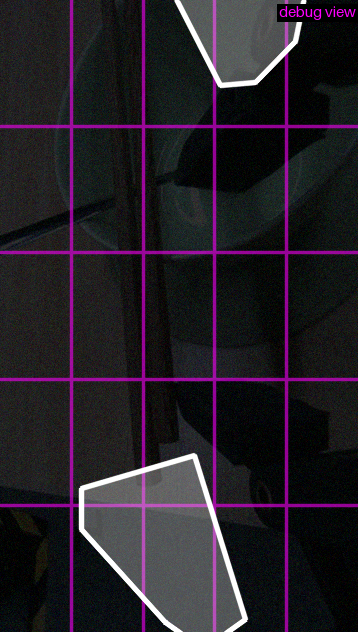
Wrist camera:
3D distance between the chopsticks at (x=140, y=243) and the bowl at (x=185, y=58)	10.7 centimeters
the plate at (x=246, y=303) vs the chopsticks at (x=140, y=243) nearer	the chopsticks
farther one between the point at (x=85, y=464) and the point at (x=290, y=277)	the point at (x=85, y=464)
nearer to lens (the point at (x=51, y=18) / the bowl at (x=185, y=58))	the bowl at (x=185, y=58)
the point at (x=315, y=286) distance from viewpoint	14.8 centimeters
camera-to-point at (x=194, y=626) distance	74.9 centimeters
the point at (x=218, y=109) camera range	7.3 centimeters
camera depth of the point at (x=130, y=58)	12.3 centimeters
